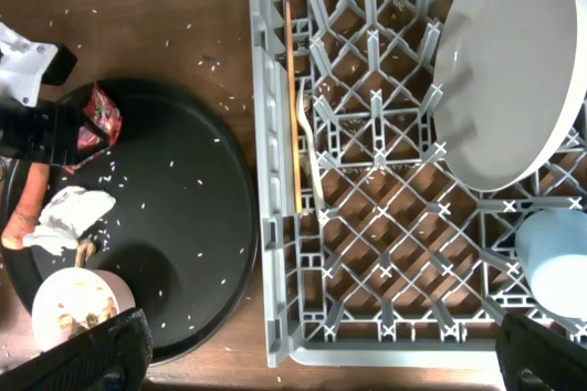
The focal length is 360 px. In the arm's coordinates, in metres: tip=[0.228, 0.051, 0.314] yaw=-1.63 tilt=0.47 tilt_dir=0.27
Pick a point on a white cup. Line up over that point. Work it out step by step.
White cup: at (563, 252)
Where the gripper would land: (365, 234)
Gap right in the picture: about 0.163 m
Gap up in the picture: about -0.003 m
Picture right, in the arm's axes = (cos(yaw), sin(yaw)) = (cos(-1.63), sin(-1.63)) = (-0.059, -0.998)
Picture up, in the arm's axes = (-sin(yaw), cos(yaw)) = (0.998, -0.059)
Move = gap right * picture right + gap up * picture up = 0.163 * (-0.059, -0.998) + (-0.003) * (0.998, -0.059) = (-0.013, -0.162) m
Goal = tip + move = (0.228, 0.051) + (-0.013, -0.162) = (0.215, -0.111) m
Distance to move = sqrt((-0.013)^2 + (-0.162)^2) = 0.163 m
Lined up before moving (within 0.02 m)? 0.163 >= 0.02, so no
